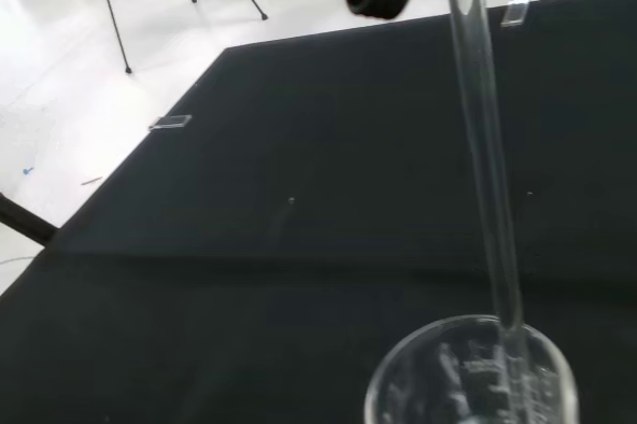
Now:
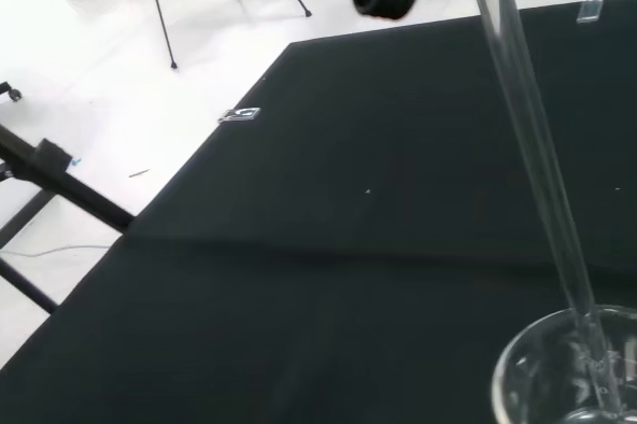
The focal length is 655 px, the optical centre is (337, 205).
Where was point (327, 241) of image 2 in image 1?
[248, 251]
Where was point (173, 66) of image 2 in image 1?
[128, 71]
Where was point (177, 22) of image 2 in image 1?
[131, 26]
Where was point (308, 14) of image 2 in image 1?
[264, 17]
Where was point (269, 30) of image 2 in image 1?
[225, 34]
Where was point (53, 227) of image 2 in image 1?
[3, 238]
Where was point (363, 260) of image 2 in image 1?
[282, 270]
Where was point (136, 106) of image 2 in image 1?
[89, 112]
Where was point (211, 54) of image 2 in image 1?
[166, 58]
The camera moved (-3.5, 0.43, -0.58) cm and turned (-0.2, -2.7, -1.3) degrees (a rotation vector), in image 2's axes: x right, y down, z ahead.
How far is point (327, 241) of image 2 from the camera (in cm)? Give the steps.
Same point in image 1: (248, 251)
Lens distortion: small
With the camera's turn undone = (248, 251) rotated by (0.2, 2.7, 1.3) degrees = (278, 247)
Parallax in x = 278 − 327 = -49 px
Pixels from centre = 278 − 337 = -59 px
Depth = (focal length × move right − pixels from centre × move ahead) ÷ parallax = (655 × (-3.5) − (-59) × (-0.58)) ÷ (-49) = (-2292.5 − 34.22) ÷ (-49) = -2326.72 ÷ (-49) = 47.5 cm
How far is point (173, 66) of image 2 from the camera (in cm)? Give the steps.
Same point in image 1: (128, 71)
Lens distortion: small
With the camera's turn undone = (128, 71) rotated by (0.2, 2.7, 1.3) degrees = (164, 66)
Parallax in x = 164 − 173 = -9 px, too small to triangulate
Estimated depth ≈ 297.3 cm
